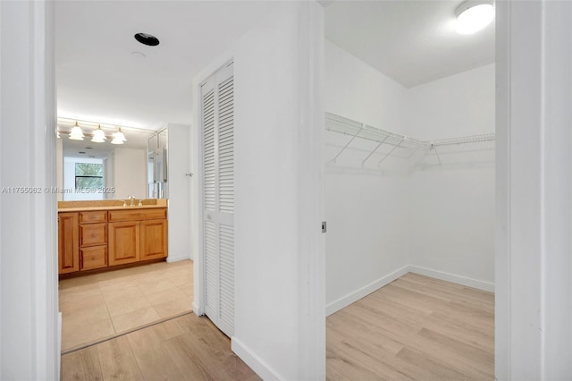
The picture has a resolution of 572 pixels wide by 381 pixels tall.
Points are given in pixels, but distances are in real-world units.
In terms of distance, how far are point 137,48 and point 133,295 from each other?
2429 millimetres

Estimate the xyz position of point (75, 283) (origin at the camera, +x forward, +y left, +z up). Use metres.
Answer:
(3.09, 2.63, -1.15)

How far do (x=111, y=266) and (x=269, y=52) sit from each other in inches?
145

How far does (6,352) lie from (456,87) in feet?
12.2

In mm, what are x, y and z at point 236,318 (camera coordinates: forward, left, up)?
(1738, 348, -900)

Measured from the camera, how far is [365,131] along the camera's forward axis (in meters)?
2.50

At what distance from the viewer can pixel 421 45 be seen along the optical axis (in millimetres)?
2215

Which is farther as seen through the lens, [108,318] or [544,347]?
[108,318]

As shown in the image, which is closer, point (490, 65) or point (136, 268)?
point (490, 65)

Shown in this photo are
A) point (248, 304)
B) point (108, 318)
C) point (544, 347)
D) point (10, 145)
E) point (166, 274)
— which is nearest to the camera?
point (10, 145)

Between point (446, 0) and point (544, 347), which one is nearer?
point (544, 347)

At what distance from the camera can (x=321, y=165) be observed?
4.23ft

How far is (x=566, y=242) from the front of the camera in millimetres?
501

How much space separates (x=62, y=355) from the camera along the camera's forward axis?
5.63 ft

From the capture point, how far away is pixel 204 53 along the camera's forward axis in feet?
6.23

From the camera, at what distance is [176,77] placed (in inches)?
91.3

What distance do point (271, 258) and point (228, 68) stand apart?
4.73 feet

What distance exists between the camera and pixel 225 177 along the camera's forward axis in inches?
75.5

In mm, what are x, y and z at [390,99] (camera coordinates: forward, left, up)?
(2918, -1226, 1068)

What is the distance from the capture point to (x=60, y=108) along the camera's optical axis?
3076mm

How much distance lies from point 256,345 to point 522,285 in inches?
56.7

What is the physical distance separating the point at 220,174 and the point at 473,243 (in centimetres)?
280

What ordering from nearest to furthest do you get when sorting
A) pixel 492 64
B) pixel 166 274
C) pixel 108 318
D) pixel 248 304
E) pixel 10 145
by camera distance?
pixel 10 145 < pixel 248 304 < pixel 108 318 < pixel 492 64 < pixel 166 274
